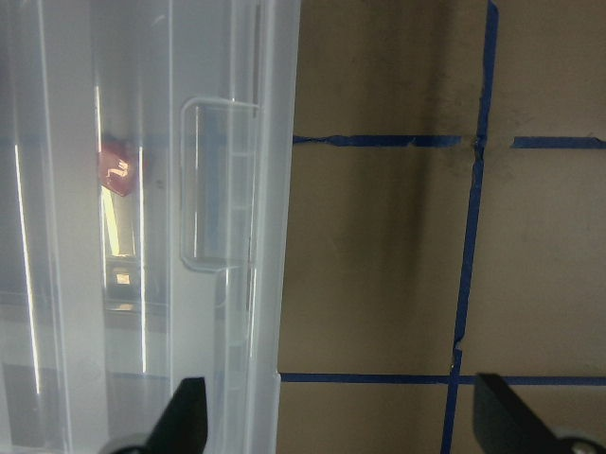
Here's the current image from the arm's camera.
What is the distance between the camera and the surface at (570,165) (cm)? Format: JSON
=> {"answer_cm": 39.0}
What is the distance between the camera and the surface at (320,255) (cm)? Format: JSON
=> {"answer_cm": 41.6}
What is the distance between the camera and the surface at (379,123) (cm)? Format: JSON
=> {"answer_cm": 38.5}
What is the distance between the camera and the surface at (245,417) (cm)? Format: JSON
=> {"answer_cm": 25.8}
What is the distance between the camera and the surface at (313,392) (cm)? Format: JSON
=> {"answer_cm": 45.3}
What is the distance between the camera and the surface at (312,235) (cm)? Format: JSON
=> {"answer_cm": 41.1}
